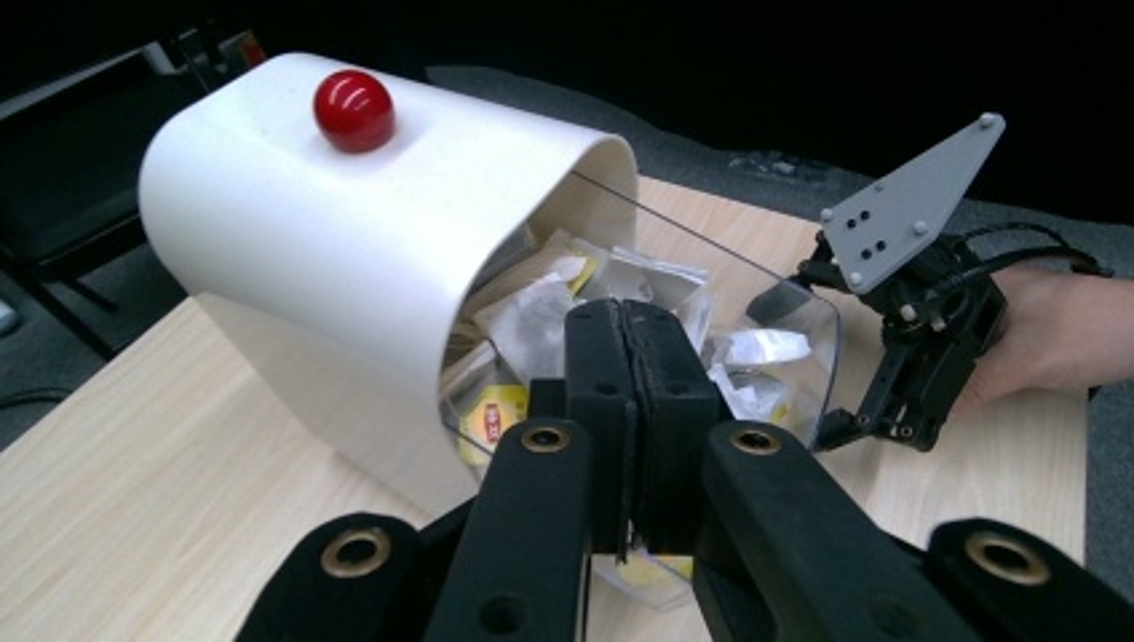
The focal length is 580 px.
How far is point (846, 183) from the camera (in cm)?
135.0
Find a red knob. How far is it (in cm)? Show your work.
Location: (351, 97)
Endpoints: (354, 70), (354, 151)
Size in pixels = 151 - 70 = 81 px
Real size ≈ 2.5 cm
Distance from the camera = focal length · real size / size in pixels = 580 · 2.5 / 81 = 17.9 cm
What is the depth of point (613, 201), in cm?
25.0
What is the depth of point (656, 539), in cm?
8.6
